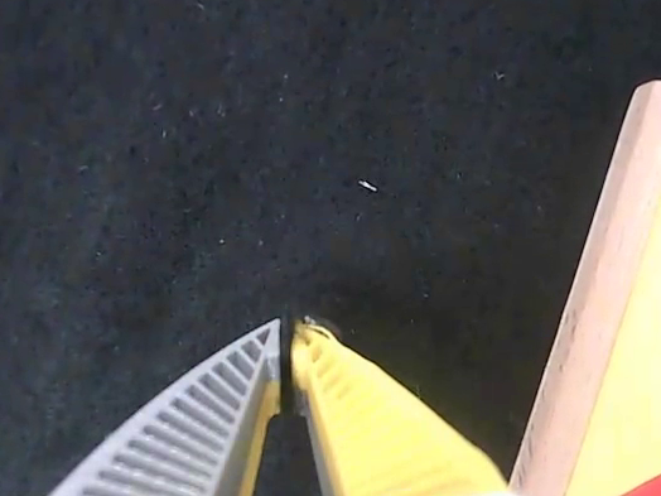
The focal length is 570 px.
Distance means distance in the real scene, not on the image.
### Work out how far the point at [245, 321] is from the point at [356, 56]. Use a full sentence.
A string stretched from the point at [245, 321] to the point at [356, 56] would measure 69 mm.

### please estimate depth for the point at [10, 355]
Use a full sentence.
The point at [10, 355] is at a depth of 136 mm.

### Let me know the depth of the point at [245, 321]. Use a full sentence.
In this image, the depth of the point at [245, 321] is roughly 138 mm.

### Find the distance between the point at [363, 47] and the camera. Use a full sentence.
The point at [363, 47] is at a depth of 137 mm.

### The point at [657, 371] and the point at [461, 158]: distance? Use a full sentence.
From the point at [657, 371] to the point at [461, 158] it is 69 mm.

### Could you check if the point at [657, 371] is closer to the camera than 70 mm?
No

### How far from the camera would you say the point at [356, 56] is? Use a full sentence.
The point at [356, 56] appears at a camera distance of 137 mm.

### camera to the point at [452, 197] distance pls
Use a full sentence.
The distance between the camera and the point at [452, 197] comes out to 139 mm.

